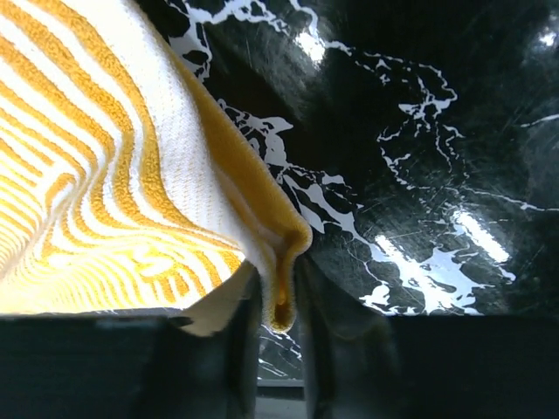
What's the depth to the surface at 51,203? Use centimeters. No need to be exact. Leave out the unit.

16

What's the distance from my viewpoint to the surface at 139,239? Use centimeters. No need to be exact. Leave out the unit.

15

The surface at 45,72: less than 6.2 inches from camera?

yep

